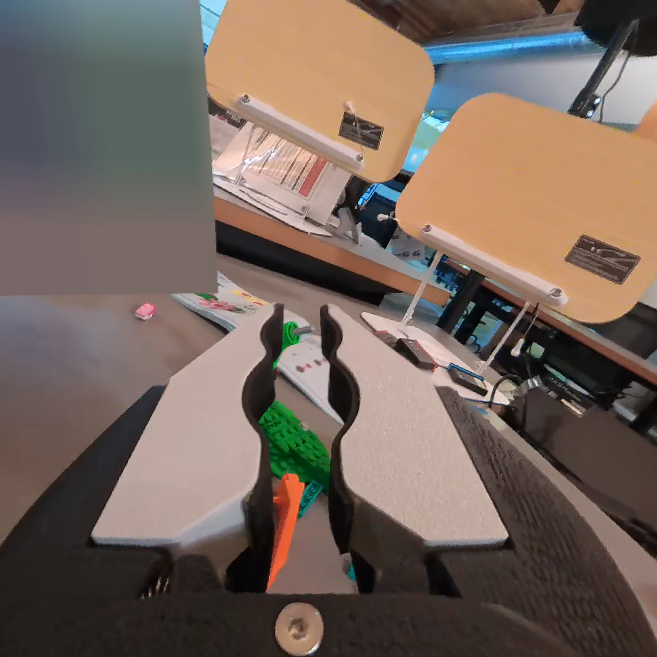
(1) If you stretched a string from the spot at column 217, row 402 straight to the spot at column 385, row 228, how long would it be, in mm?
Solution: About 3511mm.
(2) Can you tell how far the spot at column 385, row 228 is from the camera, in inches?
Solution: About 136.5in.
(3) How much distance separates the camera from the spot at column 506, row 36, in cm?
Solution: About 484.0cm.
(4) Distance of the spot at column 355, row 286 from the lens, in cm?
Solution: About 81.8cm.
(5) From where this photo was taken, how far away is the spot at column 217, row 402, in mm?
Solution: About 89mm.
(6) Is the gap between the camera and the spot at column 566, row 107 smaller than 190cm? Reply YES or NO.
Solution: NO.
